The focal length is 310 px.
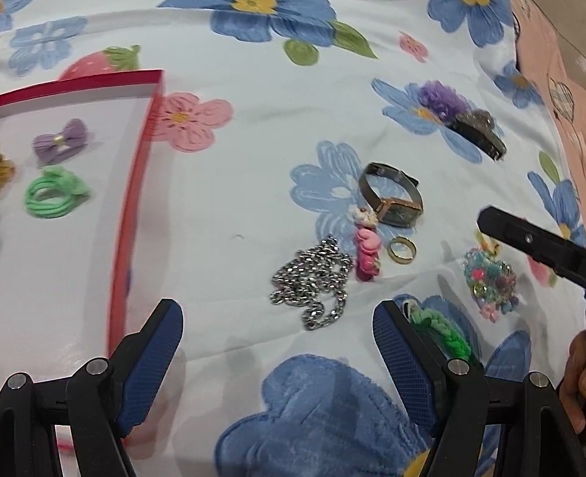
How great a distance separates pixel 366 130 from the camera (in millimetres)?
291

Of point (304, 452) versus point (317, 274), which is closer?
point (304, 452)

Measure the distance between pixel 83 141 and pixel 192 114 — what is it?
99mm

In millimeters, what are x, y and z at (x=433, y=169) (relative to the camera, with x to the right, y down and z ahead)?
(146, -70, 292)

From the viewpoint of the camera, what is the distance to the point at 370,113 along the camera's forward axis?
311 millimetres

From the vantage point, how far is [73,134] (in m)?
0.187

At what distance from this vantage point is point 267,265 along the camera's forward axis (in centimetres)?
19.4

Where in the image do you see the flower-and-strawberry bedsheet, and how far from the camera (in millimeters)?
[242,195], 216 millimeters

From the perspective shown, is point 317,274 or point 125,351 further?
point 317,274

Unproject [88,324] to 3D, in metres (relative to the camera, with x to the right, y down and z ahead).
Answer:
(-0.115, 0.050, 0.143)

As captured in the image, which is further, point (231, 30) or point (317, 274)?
point (231, 30)

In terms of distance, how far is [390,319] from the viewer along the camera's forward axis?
0.333ft

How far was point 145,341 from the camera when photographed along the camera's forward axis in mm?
82

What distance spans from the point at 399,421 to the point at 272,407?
7.4 cm

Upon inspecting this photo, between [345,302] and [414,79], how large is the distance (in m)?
0.404

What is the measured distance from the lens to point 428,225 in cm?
25.3

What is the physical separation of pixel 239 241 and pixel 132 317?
8.3cm

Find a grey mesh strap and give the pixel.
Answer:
(392,198)

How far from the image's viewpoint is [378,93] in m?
0.348
